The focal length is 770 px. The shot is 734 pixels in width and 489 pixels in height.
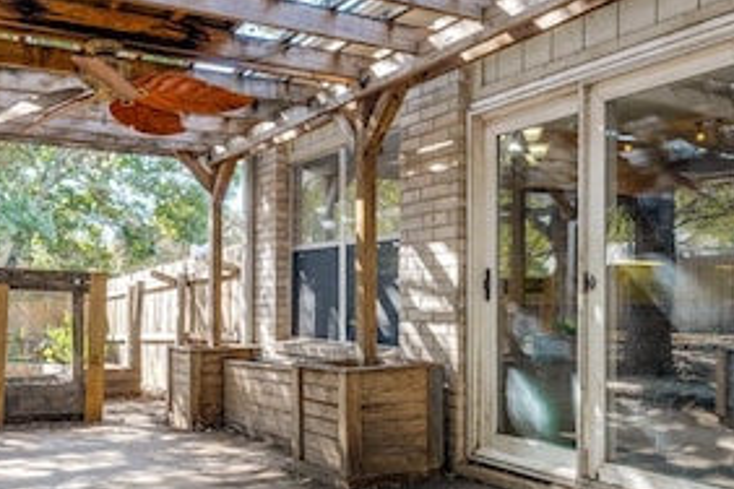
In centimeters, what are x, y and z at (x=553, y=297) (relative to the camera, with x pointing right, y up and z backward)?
(107, -32, -447)

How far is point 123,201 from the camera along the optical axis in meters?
15.8

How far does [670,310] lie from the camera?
3790 mm

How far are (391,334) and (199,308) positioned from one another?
376 cm

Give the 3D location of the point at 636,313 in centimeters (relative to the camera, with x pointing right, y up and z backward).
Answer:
(137, -36, -396)

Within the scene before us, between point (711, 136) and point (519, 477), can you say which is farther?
point (519, 477)

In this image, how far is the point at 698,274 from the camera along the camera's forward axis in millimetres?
3671

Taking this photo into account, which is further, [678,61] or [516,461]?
[516,461]

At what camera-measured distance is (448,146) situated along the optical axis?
5.16 m

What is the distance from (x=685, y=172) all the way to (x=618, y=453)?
1.47 metres

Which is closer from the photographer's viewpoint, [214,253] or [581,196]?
[581,196]

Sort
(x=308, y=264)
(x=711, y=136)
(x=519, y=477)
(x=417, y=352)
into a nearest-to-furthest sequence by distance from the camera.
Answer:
(x=711, y=136) < (x=519, y=477) < (x=417, y=352) < (x=308, y=264)

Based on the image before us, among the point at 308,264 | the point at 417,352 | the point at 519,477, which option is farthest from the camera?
the point at 308,264

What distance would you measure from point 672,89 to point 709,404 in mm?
1539

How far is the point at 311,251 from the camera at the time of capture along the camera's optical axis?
719cm

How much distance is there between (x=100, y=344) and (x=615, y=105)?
5.19 metres

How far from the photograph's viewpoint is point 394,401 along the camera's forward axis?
4779mm

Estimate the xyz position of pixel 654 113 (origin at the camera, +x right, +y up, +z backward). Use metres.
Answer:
(1.45, 0.65, -4.01)

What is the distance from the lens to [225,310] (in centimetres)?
858

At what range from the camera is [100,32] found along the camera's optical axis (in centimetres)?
447

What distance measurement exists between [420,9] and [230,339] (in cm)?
531

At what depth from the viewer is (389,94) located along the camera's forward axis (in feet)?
16.7

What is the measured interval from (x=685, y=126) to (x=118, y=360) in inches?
339
